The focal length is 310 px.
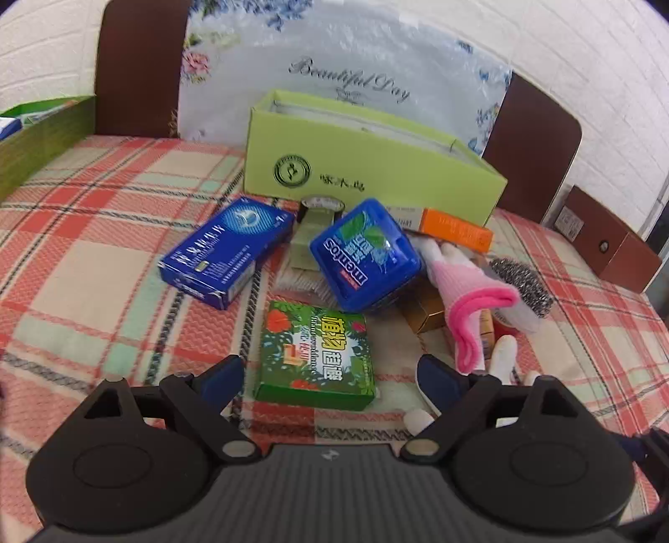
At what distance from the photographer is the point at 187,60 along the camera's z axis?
0.315 meters

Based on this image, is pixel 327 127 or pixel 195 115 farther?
pixel 195 115

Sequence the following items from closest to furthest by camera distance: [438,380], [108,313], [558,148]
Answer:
[438,380]
[108,313]
[558,148]

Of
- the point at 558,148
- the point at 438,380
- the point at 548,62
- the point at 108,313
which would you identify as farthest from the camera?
the point at 558,148

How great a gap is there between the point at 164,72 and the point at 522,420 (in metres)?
0.513

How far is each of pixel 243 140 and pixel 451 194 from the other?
0.985 ft

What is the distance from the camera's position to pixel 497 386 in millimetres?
83

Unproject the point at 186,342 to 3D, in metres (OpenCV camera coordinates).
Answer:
(-0.084, 0.035, 0.167)

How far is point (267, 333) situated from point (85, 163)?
0.347m

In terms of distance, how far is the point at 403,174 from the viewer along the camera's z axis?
288mm

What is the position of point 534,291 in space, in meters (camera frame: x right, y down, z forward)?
(0.196, 0.009, 0.251)

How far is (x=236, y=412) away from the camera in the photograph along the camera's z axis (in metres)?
0.144

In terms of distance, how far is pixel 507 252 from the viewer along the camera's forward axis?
1.193 ft

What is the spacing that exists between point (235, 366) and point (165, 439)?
62mm

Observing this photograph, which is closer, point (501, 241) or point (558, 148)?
point (501, 241)

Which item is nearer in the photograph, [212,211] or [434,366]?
[434,366]

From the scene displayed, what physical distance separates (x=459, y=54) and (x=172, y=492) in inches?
20.35

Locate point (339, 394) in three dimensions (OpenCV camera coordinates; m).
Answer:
(0.005, 0.056, 0.150)

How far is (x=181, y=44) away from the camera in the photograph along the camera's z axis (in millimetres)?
298

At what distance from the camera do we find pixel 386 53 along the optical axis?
1.100 feet

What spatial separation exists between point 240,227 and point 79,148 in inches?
13.51

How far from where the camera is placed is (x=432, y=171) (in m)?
0.285

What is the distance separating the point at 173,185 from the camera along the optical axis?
28.2 cm
